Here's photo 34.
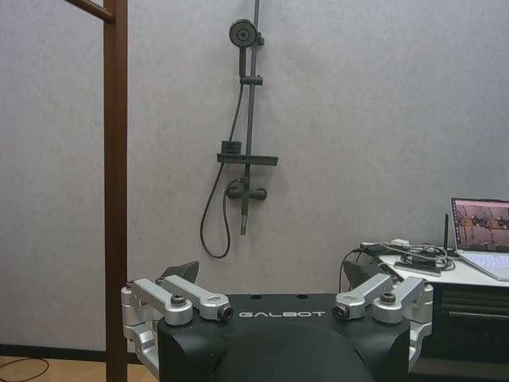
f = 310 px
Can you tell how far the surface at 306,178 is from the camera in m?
1.55

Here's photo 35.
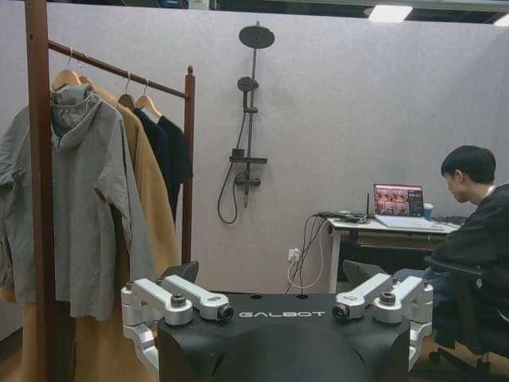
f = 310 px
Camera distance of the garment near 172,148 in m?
1.15

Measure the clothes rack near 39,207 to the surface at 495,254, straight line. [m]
1.67

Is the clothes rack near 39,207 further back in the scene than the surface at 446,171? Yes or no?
No

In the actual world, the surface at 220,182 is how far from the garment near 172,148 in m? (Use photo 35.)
1.29

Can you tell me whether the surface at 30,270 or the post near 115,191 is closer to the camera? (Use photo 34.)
post near 115,191

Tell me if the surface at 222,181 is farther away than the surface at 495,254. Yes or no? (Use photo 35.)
Yes

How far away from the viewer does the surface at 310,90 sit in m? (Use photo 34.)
1.50

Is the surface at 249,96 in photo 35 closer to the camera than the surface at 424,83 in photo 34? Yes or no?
No

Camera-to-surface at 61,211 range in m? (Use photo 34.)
1.60

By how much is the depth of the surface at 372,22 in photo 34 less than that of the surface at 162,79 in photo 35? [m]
0.89

